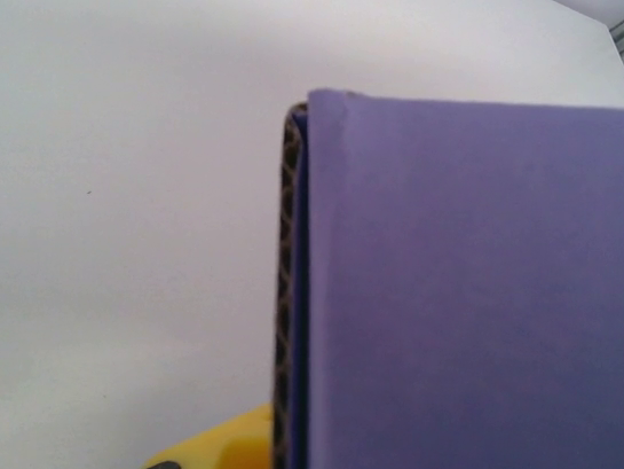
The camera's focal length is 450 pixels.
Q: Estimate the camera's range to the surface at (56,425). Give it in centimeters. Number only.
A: 15.7
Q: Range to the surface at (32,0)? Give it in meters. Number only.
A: 0.212
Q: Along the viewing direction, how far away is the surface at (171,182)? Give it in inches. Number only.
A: 8.3
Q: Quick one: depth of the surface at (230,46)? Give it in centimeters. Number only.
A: 26.0
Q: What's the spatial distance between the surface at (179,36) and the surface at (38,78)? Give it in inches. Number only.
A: 3.0
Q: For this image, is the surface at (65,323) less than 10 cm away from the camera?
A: No.
